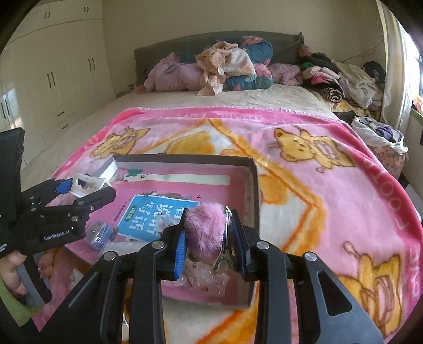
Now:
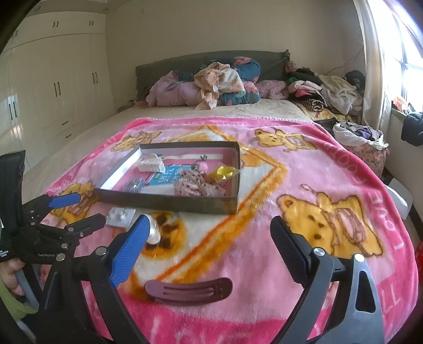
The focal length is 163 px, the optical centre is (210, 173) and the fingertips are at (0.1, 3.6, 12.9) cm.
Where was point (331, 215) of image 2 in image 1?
[369, 293]
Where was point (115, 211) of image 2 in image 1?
[75, 278]
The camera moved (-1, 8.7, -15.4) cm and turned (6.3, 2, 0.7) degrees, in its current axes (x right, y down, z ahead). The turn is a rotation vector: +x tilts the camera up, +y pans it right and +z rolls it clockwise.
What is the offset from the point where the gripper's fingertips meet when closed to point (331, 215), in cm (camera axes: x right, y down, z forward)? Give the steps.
In image 1: (369, 293)
Lens distortion: too large to triangulate
Depth ≈ 22.3 cm
Right of the camera ≈ 21.6 cm
Down from the camera ≈ 7.3 cm
From the fingertips = (right, down, depth) - fingertips = (21.6, 7.3, 22.3) - (0.1, 3.6, 12.9) = (21.5, 3.7, 9.4) cm
If I closed now, would that point be between the fingertips? no
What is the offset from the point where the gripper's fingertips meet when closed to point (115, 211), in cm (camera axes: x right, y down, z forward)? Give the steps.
In image 1: (75, 278)
Lens distortion: too large to triangulate
Depth ≈ 26.0 cm
Right of the camera ≈ -17.5 cm
Down from the camera ≈ 6.9 cm
From the fingertips = (right, down, depth) - fingertips = (-17.5, 6.9, 26.0) - (0.1, 3.6, 12.9) = (-17.6, 3.3, 13.1) cm
If I closed now, would that point be between the fingertips? no
